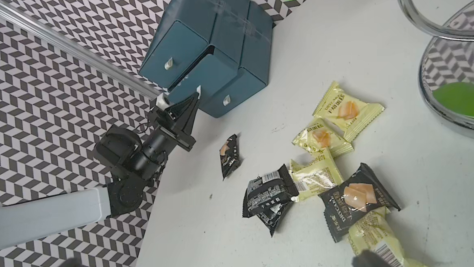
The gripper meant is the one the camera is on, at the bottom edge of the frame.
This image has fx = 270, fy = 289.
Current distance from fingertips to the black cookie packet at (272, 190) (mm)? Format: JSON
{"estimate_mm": 286}

